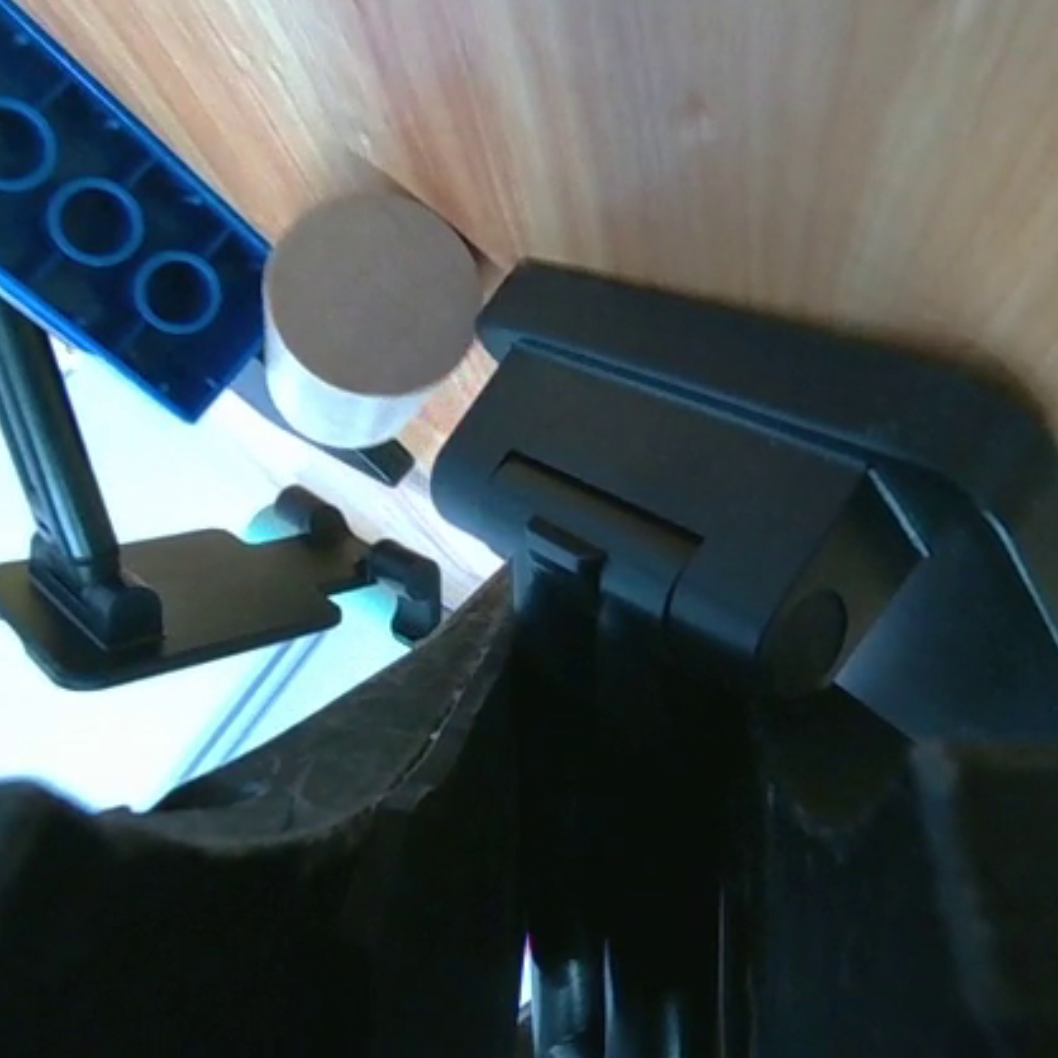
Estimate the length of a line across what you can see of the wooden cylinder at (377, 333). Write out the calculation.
True size ≈ 2.3 cm
Endpoints: (274, 248), (440, 385)
Apparent size = sqrt((440 - 274)^2 + (385 - 248)^2) = 215 px
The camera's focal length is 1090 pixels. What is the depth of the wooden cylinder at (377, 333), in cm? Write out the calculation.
Depth = focal length * true size / apparent size = 1090 * 2.3 / 215 = 11.7 cm
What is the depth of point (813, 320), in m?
0.09
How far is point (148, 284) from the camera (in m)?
0.17
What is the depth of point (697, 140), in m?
0.08
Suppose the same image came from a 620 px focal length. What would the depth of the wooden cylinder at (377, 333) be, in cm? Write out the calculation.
Depth = focal length * true size / apparent size = 620 * 2.3 / 215 = 6.6 cm
